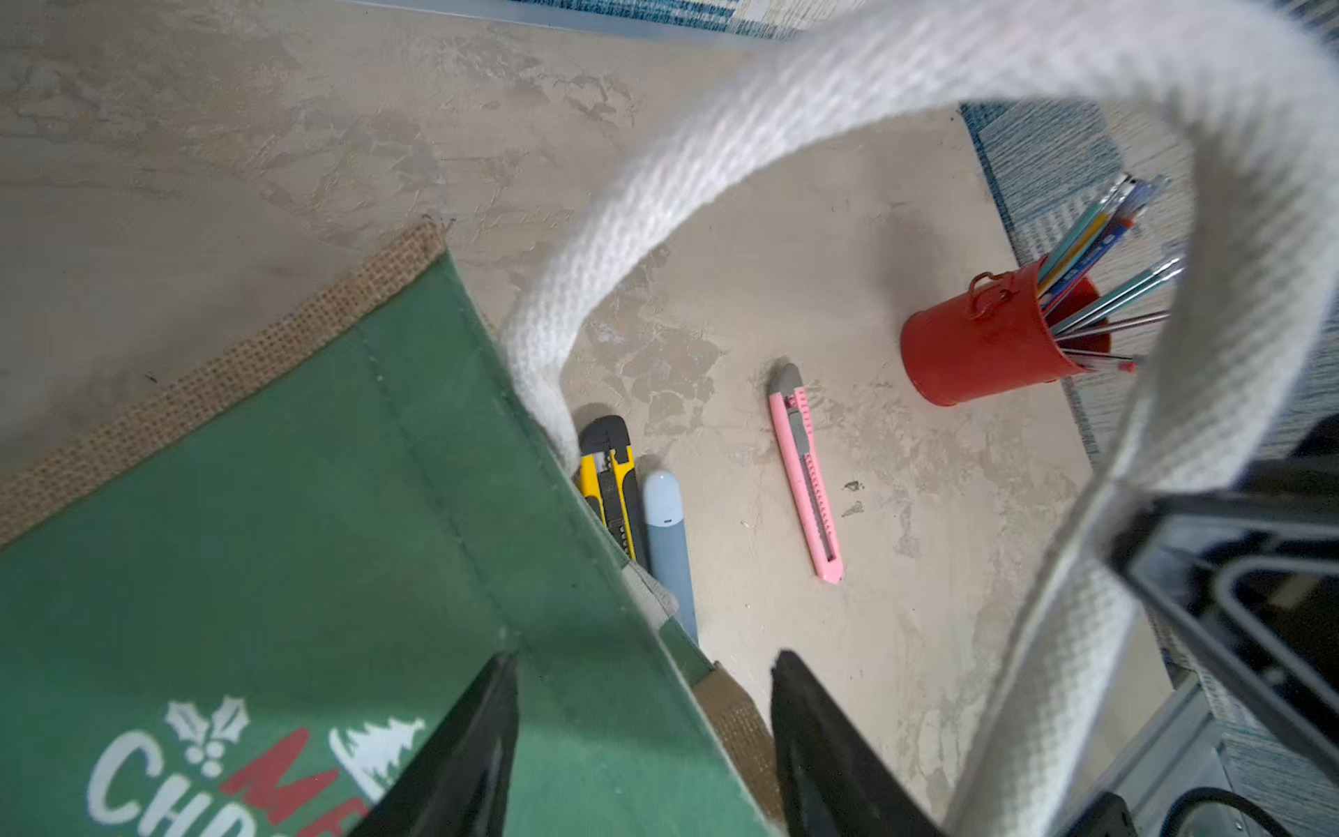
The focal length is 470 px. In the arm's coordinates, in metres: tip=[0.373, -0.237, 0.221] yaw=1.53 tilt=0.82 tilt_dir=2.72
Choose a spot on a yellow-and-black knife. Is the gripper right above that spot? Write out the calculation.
Yellow-and-black knife: at (612, 481)
Spot straight below the gripper: (521, 590)
Gap right in the picture ≈ 0.052 m
Gap up in the picture ≈ 0.062 m
Picture right, in the arm's axes = (cos(yaw), sin(yaw)) = (cos(1.53), sin(1.53)) = (0.041, 0.999)
Picture up, in the arm's axes = (-sin(yaw), cos(yaw)) = (-0.999, 0.041)
Move = gap right · picture right + gap up · picture up = 0.052 · (0.041, 0.999) + 0.062 · (-0.999, 0.041) = (-0.060, 0.054) m
Goal = tip + move = (0.373, -0.237) + (-0.060, 0.054) = (0.313, -0.183) m
Length of the move = √((-0.060)² + 0.054²) = 0.081 m
Lined up (within 0.02 m)? 0.081 ≥ 0.02, so no
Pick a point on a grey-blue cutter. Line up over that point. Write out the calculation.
Grey-blue cutter: at (667, 536)
Spot straight below the gripper: (521, 590)
Gap right in the picture ≈ 0.088 m
Gap up in the picture ≈ 0.030 m
Picture right, in the arm's axes = (cos(yaw), sin(yaw)) = (cos(1.53), sin(1.53)) = (0.041, 0.999)
Picture up, in the arm's axes = (-sin(yaw), cos(yaw)) = (-0.999, 0.041)
Move = gap right · picture right + gap up · picture up = 0.088 · (0.041, 0.999) + 0.030 · (-0.999, 0.041) = (-0.026, 0.089) m
Goal = tip + move = (0.373, -0.237) + (-0.026, 0.089) = (0.347, -0.148) m
Length of the move = √((-0.026)² + 0.089²) = 0.093 m
Lined up to begin with (within 0.02 m)? 0.093 ≥ 0.02, so no
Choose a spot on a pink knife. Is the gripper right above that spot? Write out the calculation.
Pink knife: at (805, 474)
Spot straight below the gripper: (521, 590)
Gap right in the picture ≈ 0.213 m
Gap up in the picture ≈ 0.075 m
Picture right, in the arm's axes = (cos(yaw), sin(yaw)) = (cos(1.53), sin(1.53)) = (0.041, 0.999)
Picture up, in the arm's axes = (-sin(yaw), cos(yaw)) = (-0.999, 0.041)
Move = gap right · picture right + gap up · picture up = 0.213 · (0.041, 0.999) + 0.075 · (-0.999, 0.041) = (-0.066, 0.216) m
Goal = tip + move = (0.373, -0.237) + (-0.066, 0.216) = (0.307, -0.021) m
Length of the move = √((-0.066)² + 0.216²) = 0.226 m
Lined up (within 0.02 m)? 0.226 ≥ 0.02, so no
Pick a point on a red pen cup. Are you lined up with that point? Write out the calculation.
Red pen cup: at (978, 347)
Spot straight below the gripper: (521, 590)
Gap right in the picture ≈ 0.359 m
Gap up in the picture ≈ 0.174 m
Picture right, in the arm's axes = (cos(yaw), sin(yaw)) = (cos(1.53), sin(1.53)) = (0.041, 0.999)
Picture up, in the arm's axes = (-sin(yaw), cos(yaw)) = (-0.999, 0.041)
Move = gap right · picture right + gap up · picture up = 0.359 · (0.041, 0.999) + 0.174 · (-0.999, 0.041) = (-0.159, 0.366) m
Goal = tip + move = (0.373, -0.237) + (-0.159, 0.366) = (0.214, 0.129) m
Length of the move = √((-0.159)² + 0.366²) = 0.399 m
Lined up (within 0.02 m)? 0.399 ≥ 0.02, so no
